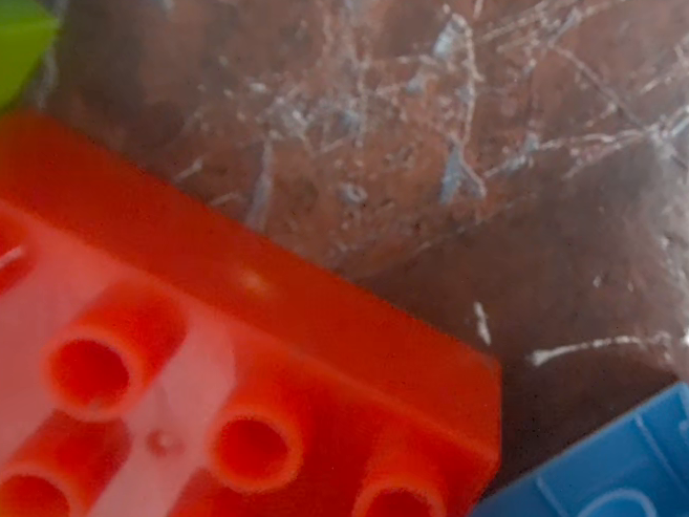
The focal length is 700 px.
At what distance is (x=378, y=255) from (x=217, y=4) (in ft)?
0.107

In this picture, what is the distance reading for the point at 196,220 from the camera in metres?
0.088

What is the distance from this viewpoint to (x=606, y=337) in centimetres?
8.9

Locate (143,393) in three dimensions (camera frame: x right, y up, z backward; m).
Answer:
(-0.018, -0.012, -0.075)

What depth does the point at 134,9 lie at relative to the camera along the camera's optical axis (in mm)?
86

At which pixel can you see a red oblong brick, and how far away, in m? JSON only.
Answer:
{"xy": [155, 397], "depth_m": 0.080}

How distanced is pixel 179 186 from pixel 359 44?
2.7cm

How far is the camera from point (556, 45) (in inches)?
3.03

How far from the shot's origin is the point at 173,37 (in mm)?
86

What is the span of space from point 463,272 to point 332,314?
1.7 cm

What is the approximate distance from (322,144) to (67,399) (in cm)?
3.5

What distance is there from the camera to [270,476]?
0.248 feet

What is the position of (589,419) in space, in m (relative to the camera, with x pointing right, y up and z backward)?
(0.034, -0.021, -0.094)

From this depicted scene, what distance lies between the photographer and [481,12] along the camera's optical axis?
0.078 m

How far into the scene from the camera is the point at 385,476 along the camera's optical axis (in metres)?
0.074
